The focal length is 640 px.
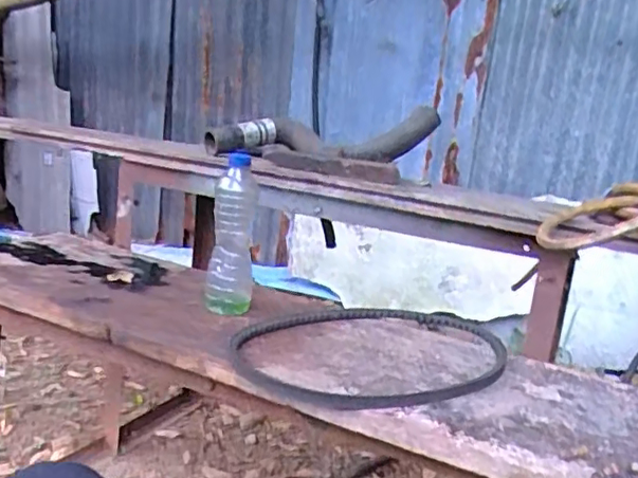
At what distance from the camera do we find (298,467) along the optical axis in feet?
4.46

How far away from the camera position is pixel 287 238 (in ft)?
8.49

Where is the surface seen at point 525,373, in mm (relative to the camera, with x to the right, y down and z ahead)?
(264, 173, 821)

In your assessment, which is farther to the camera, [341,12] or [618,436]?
[341,12]

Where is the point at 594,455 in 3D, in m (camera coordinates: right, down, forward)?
(0.276, 0.217, 0.645)

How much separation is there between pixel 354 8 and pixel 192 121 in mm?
880

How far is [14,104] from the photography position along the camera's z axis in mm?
2261

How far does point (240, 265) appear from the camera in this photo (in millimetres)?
902

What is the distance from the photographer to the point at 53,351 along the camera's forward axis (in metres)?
1.77

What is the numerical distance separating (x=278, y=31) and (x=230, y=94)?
0.32 m

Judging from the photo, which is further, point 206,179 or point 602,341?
point 602,341

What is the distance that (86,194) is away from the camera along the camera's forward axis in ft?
8.51

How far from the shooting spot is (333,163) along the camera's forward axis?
1.02 metres

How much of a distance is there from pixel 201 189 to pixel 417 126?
0.41 m

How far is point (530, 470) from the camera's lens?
616mm

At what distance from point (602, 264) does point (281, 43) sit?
58.14 inches

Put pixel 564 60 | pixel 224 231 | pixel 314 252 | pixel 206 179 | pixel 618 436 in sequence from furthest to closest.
pixel 314 252 → pixel 564 60 → pixel 206 179 → pixel 224 231 → pixel 618 436

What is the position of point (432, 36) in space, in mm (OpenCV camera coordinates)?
(341, -610, 1932)

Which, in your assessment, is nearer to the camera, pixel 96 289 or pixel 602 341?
pixel 96 289

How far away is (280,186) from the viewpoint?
3.292 ft

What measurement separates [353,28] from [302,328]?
1408mm

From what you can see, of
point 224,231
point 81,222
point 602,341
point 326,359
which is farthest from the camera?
point 81,222

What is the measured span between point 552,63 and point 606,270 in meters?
0.62
